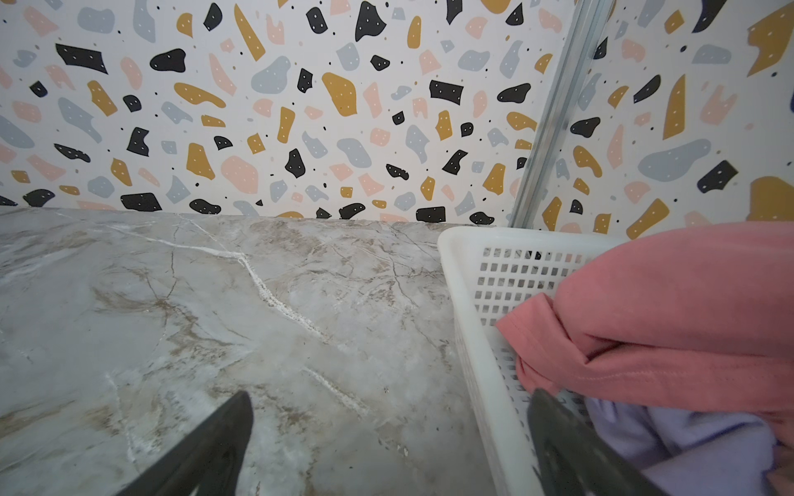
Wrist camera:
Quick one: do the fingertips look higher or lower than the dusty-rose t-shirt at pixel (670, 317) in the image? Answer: Lower
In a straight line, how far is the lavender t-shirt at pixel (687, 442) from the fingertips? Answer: About 0.198m
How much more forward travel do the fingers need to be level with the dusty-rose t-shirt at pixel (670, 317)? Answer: About 0.058m
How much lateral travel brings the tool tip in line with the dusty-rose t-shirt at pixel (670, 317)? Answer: Right: 0.157m
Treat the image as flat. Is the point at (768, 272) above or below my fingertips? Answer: Above
